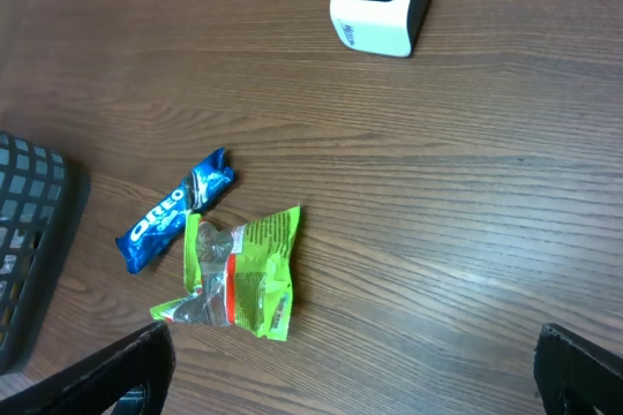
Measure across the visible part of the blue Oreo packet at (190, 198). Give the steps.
True size ≈ 17.3 cm
Endpoints: (126, 259), (226, 165)
Apparent size = √((226 − 126)² + (259 − 165)²) = 137 px
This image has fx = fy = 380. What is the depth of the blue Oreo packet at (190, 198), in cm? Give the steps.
Distance = focal length × true size ÷ apparent size = 380 × 17.3 ÷ 137 = 48.0 cm
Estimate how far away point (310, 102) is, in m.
0.453
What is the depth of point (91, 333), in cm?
52.1
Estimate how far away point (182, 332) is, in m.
0.460
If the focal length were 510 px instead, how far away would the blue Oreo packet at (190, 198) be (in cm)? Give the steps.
Distance = focal length × true size ÷ apparent size = 510 × 17.3 ÷ 137 = 64.4 cm
